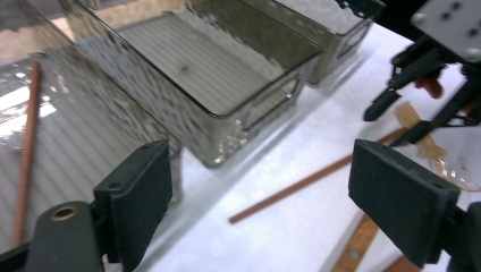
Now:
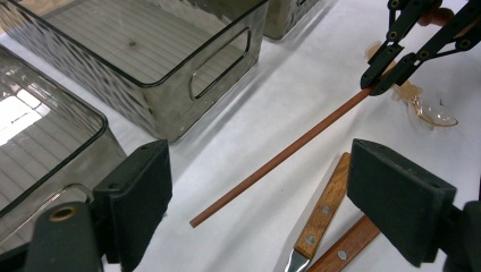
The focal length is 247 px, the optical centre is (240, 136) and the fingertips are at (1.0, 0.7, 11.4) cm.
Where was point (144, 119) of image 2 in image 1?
[197, 143]
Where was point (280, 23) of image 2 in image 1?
[321, 71]
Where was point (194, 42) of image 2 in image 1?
[239, 75]
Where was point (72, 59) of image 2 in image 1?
[140, 77]
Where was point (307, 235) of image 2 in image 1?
out of view
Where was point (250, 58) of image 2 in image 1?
[292, 99]
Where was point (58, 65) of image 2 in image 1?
[120, 78]
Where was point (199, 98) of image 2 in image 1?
[247, 130]
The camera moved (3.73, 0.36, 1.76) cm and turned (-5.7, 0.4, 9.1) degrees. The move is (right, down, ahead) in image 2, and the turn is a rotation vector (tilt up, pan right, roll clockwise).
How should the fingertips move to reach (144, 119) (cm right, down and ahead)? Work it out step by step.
Same point in image 1: (197, 143)
Lens distortion: small
With the camera's turn undone = (197, 143) rotated by (5.7, -0.4, -9.1) degrees = (195, 125)
Disparity in x = 195 - 144 = 51 px
Pixels from centre = 195 - 240 = -45 px
Depth = (focal length · move right - pixels from centre · move ahead) / disparity = (247 · 3.73 - (-45) · 1.76) / 51 = (921.31 - (-79.2)) / 51 = 1000.51 / 51 = 19.6 cm
Right of the camera = (x - centre x) · depth / focal length = (144 - 240) · 19.6 / 247 = -7.6 cm
Down from the camera = (y - centre y) · depth / focal length = (119 - 136) · 19.6 / 247 = -1.3 cm
From the fingertips = (right, down, depth) - fingertips = (-7.6, -1.3, 19.6) - (1.0, 0.7, 11.4) = (-8.6, -2.0, 8.2) cm
Between the fingers? no
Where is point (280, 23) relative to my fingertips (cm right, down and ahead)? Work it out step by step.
Same point in image 1: (321, 71)
Lens distortion: small
With the camera's turn undone = (321, 71) rotated by (5.7, -0.4, -9.1) degrees = (308, 32)
Disparity in x = 308 - 280 = 28 px
Pixels from centre = 308 - 240 = 68 px
Depth = (focal length · move right - pixels from centre · move ahead) / disparity = (247 · 3.73 - 68 · 1.76) / 28 = (921.31 - 119.68) / 28 = 801.63 / 28 = 28.6 cm
Right of the camera = (x - centre x) · depth / focal length = (280 - 240) · 28.6 / 247 = 4.6 cm
Down from the camera = (y - centre y) · depth / focal length = (23 - 136) · 28.6 / 247 = -13.1 cm
From the fingertips = (right, down, depth) - fingertips = (4.6, -13.1, 28.6) - (1.0, 0.7, 11.4) = (3.6, -13.8, 17.2) cm
Between the fingers? no
